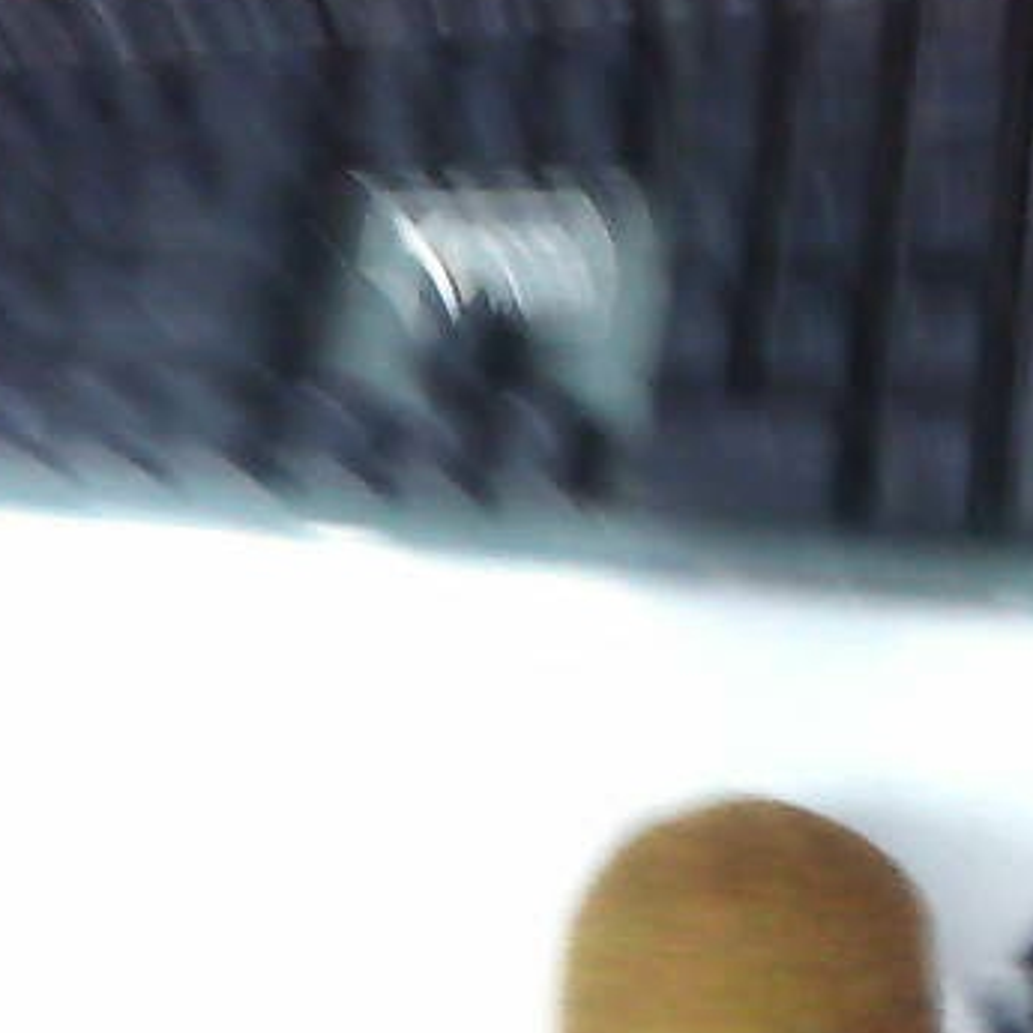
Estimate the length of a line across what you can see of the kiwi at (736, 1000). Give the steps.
Actual size: about 5.0 cm
Opposite edges: (561, 1000), (935, 1000)
Apparent size = 935 - 561 = 374 px
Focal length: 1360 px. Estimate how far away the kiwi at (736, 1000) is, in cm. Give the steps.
Distance from the camera = focal length * actual size / apparent size = 1360 * 5.0 / 374 = 18.2 cm
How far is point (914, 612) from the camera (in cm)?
23.3
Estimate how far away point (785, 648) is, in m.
0.237
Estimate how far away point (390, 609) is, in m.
0.264
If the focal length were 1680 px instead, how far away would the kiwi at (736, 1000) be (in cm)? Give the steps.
Distance from the camera = focal length * actual size / apparent size = 1680 * 5.0 / 374 = 22.5 cm
